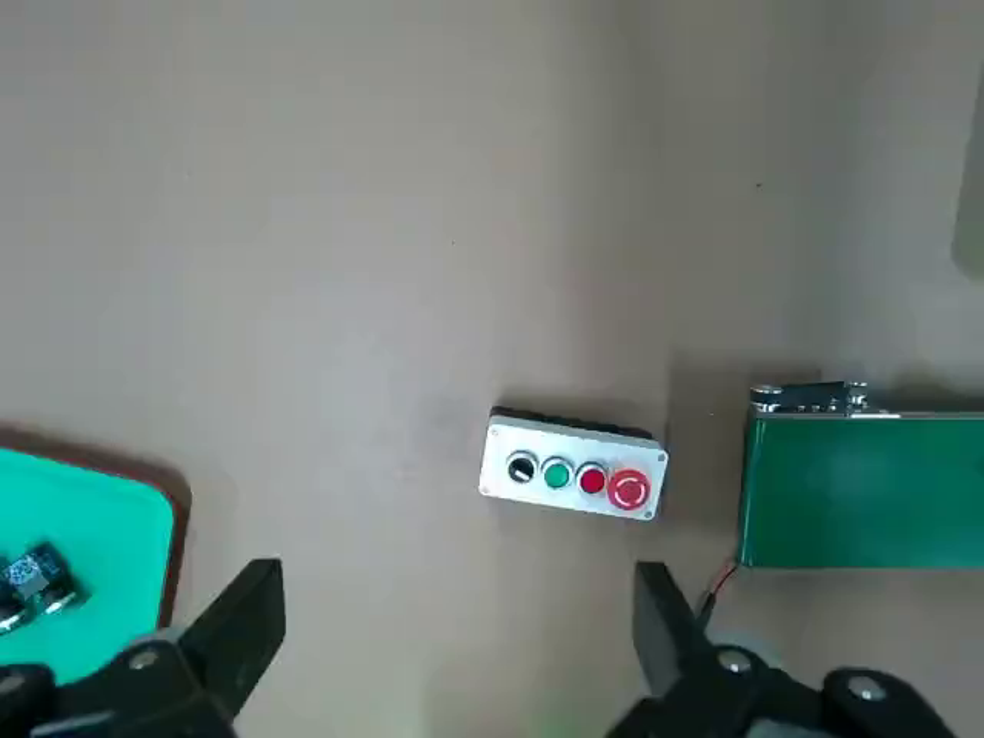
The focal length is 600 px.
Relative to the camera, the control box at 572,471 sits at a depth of 552 millimeters.
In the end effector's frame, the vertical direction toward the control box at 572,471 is down.
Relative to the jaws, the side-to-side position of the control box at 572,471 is 74 millimeters to the right.
